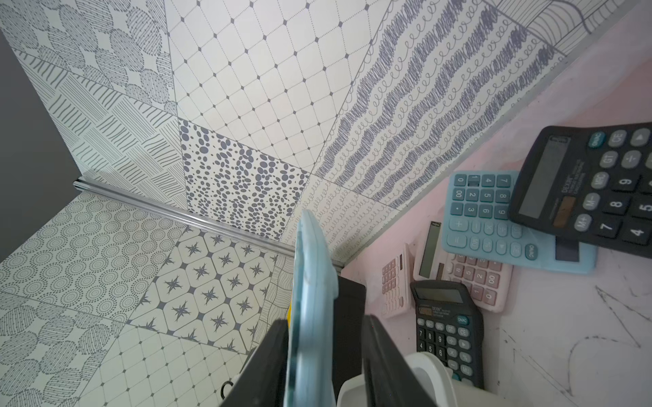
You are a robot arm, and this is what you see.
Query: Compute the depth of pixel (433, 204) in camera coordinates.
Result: 49.9 cm
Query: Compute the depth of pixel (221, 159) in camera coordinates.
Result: 60.9 cm
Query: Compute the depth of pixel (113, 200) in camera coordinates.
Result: 76.2 cm
